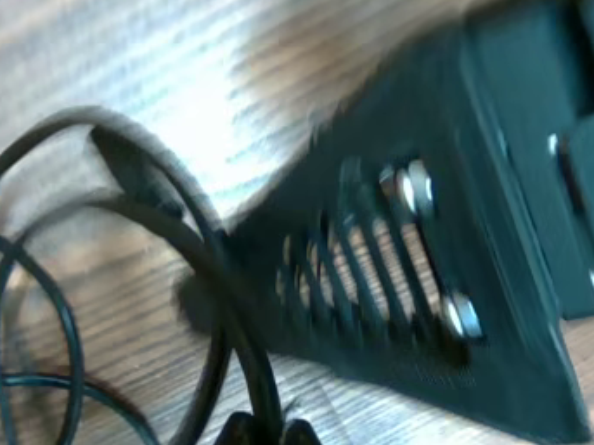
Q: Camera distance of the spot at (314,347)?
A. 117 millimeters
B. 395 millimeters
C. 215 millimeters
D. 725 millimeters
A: A
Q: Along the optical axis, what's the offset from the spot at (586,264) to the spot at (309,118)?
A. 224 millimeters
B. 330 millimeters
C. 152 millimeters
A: C
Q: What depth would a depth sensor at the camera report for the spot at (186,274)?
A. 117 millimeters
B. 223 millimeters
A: B
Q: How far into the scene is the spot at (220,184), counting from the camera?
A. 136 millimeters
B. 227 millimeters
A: B
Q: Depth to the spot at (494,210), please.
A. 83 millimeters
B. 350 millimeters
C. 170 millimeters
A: A
